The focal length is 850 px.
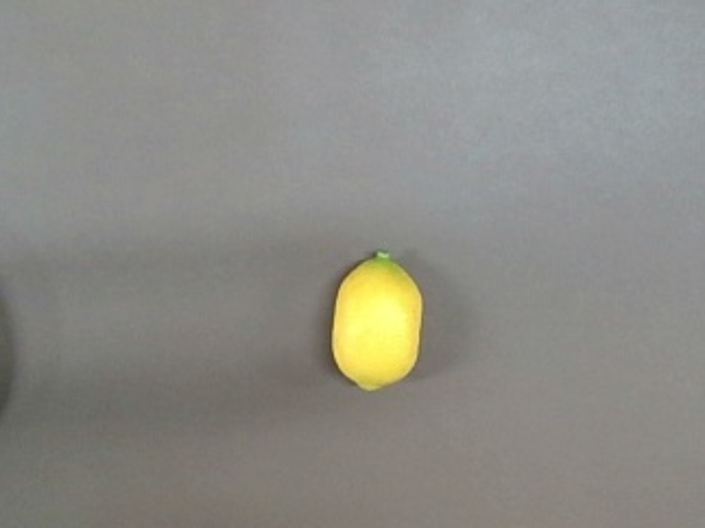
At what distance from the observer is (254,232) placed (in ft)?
1.978

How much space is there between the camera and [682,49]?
55.8 centimetres

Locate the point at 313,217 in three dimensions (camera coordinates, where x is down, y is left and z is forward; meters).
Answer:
(-0.033, 0.027, 0.598)

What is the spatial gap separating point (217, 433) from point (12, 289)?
0.584ft

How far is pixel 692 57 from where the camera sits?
558mm

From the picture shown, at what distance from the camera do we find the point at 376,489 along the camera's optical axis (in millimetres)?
623

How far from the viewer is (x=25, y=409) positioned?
2.087ft

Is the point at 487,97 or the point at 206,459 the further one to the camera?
the point at 206,459

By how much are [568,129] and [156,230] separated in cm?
29.6

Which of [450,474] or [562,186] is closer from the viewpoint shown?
[562,186]

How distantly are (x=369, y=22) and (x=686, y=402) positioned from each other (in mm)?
351

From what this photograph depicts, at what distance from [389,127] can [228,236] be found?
0.448ft

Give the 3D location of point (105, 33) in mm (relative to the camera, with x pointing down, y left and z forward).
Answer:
(-156, 166, 592)

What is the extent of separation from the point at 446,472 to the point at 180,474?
19.6cm

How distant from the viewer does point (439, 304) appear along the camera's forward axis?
1.966ft

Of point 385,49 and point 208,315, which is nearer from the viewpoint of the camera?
point 385,49

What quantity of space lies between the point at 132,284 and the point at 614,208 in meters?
0.345

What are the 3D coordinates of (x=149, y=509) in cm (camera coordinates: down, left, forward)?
(18.3, 15.0, 64.0)

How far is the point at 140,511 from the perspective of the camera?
25.22 inches

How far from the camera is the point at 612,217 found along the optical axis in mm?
579

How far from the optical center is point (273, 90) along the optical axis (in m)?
0.587
